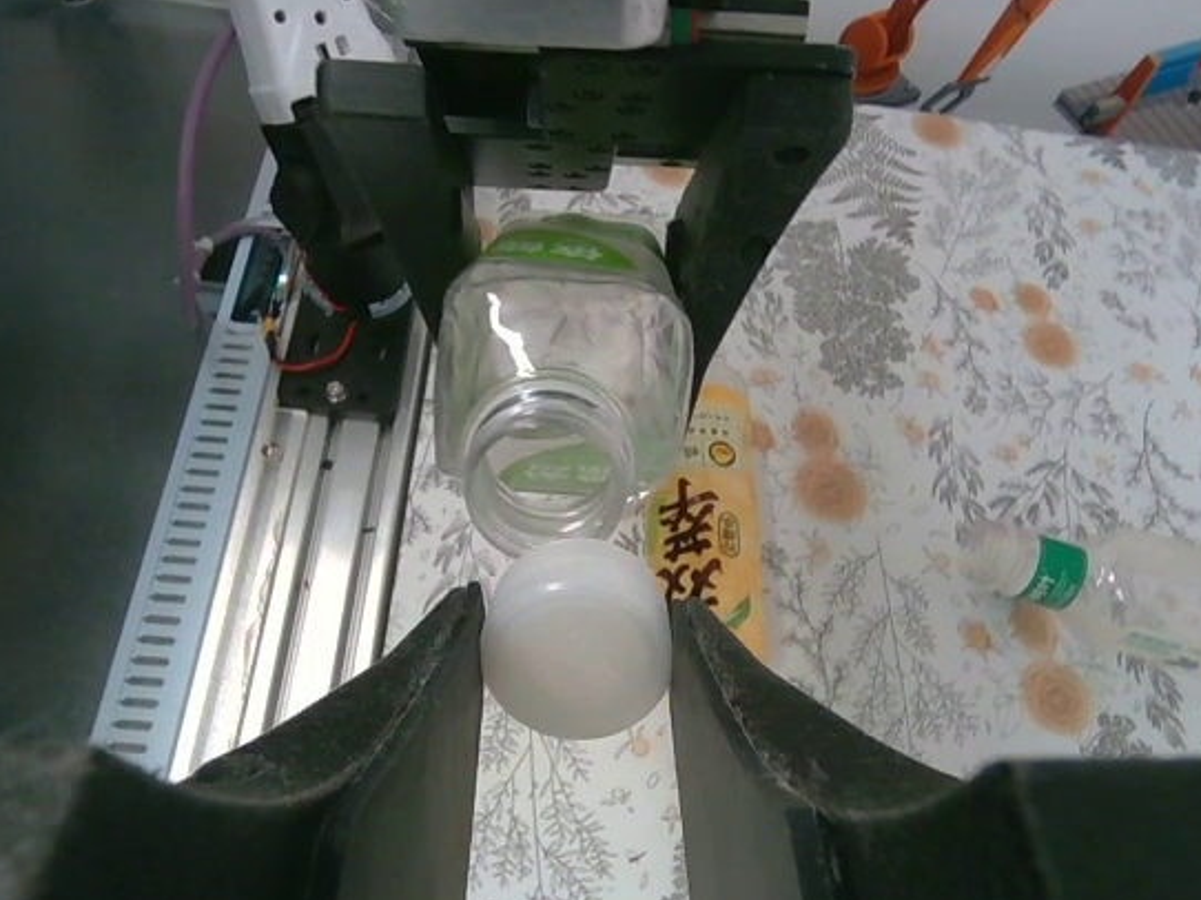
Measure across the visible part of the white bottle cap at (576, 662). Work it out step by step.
Physical span ≈ 3.4 cm
Edge pixels: (576, 539), (576, 739)
Span in the image = 739 - 539 = 200 px
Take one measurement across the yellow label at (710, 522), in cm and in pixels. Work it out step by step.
Physical span ≈ 5.8 cm
Edge pixels: (646, 525), (757, 520)
Span in the image = √((757 - 646)² + (525 - 520)²) = 111 px
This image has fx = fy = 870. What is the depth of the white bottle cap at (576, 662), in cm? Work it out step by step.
Distance = focal length × physical span / span in the image = 870 × 3.4 / 200 = 14.8 cm
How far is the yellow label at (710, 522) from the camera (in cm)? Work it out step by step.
Distance = focal length × physical span / span in the image = 870 × 5.8 / 111 = 45.5 cm
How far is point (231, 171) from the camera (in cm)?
59.9
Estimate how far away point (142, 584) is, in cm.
46.2
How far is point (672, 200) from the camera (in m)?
0.636
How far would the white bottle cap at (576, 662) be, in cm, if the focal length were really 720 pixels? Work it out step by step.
Distance = focal length × physical span / span in the image = 720 × 3.4 / 200 = 12.2 cm
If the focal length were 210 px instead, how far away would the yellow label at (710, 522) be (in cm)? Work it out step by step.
Distance = focal length × physical span / span in the image = 210 × 5.8 / 111 = 11.0 cm
